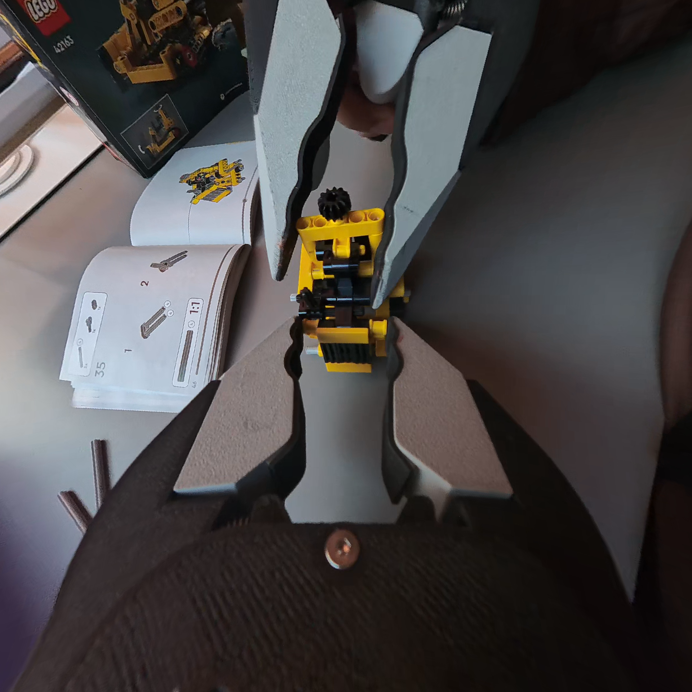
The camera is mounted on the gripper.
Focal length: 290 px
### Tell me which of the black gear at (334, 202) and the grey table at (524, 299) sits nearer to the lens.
the black gear

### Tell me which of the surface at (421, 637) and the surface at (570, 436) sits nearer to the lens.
the surface at (421, 637)

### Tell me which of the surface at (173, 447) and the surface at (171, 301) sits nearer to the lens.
the surface at (173, 447)

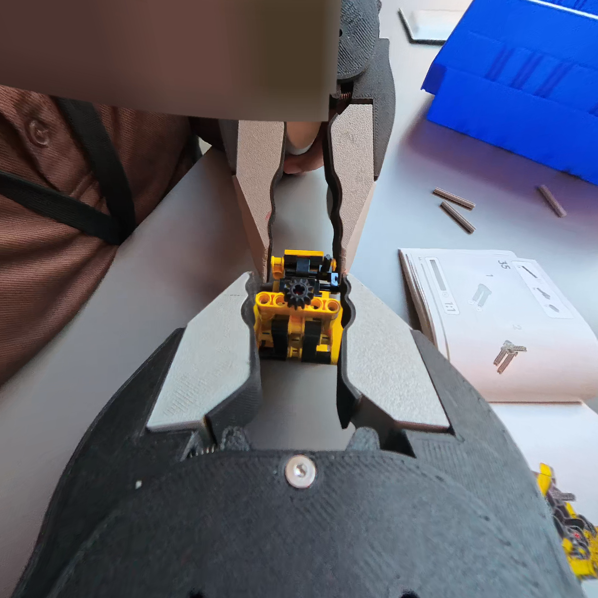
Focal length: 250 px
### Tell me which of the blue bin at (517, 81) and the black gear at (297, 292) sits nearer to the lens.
the black gear

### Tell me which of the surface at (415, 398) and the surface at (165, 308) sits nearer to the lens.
the surface at (415, 398)

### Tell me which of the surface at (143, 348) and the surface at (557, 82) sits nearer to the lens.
the surface at (143, 348)

